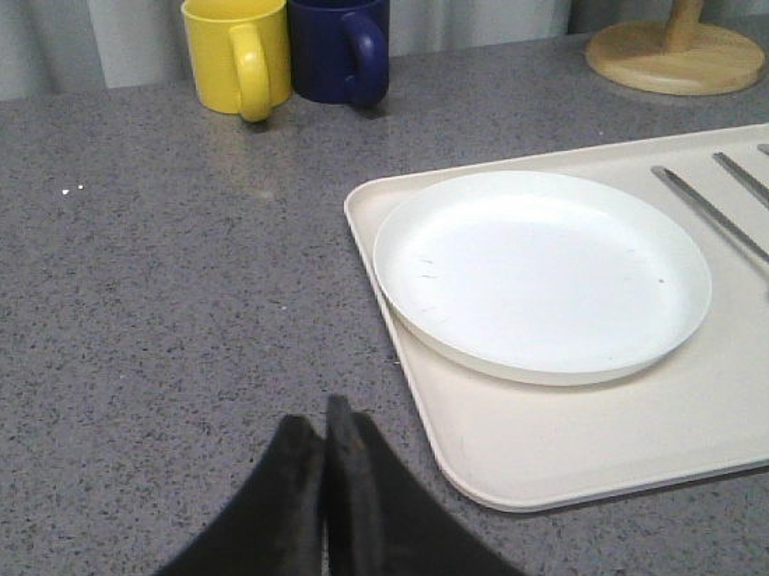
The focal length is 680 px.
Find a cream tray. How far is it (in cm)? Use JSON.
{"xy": [603, 435], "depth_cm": 32.2}
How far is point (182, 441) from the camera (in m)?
0.33
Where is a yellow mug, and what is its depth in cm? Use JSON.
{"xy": [238, 55], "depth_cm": 53.5}
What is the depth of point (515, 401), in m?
0.34
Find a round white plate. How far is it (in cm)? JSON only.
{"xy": [544, 274], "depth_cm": 40.8}
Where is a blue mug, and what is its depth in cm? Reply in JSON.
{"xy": [339, 45], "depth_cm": 56.4}
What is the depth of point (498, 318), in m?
0.38
